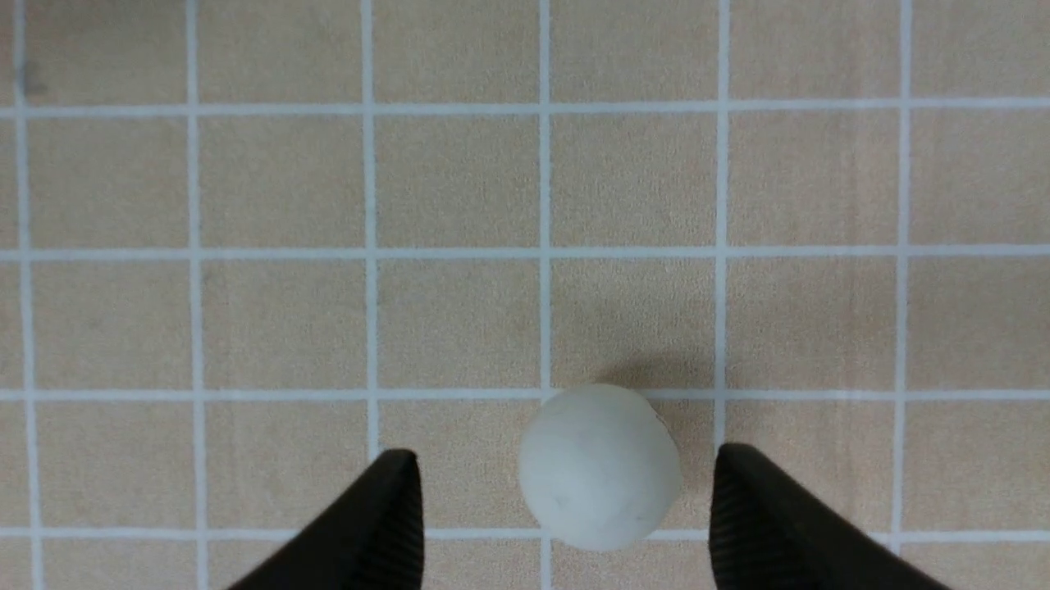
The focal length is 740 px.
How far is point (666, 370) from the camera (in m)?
0.21
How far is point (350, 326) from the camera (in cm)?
20.9
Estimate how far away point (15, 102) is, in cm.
20.7
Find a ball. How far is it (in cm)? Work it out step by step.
Location: (600, 468)
Edge pixels: (561, 393), (633, 542)
Size in pixels = √((633 - 561)² + (542 - 393)²) = 165 px
Physical size ≈ 3.9 cm
Depth = focal length × physical size / size in pixels = 740 × 3.9 / 165 = 17.5 cm
